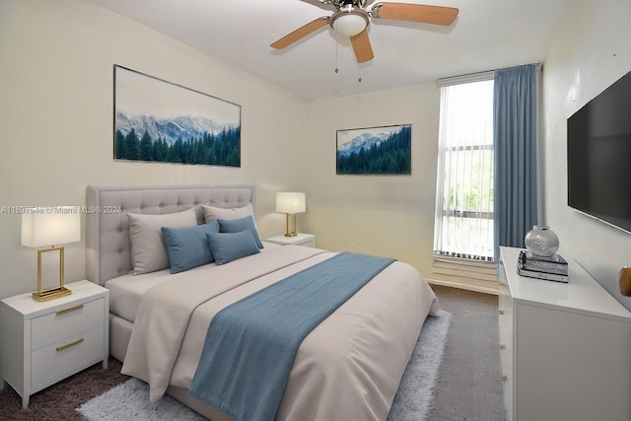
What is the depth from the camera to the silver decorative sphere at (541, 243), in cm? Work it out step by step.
Edge pixels: (524, 241), (559, 241)
True size across the view ~ 20.8 cm
Apparent size = 559 - 524 = 35 px
Focal length ~ 300 px
Distance from the camera = focal length * true size / apparent size = 300 * 20.8 / 35 = 178.3 cm
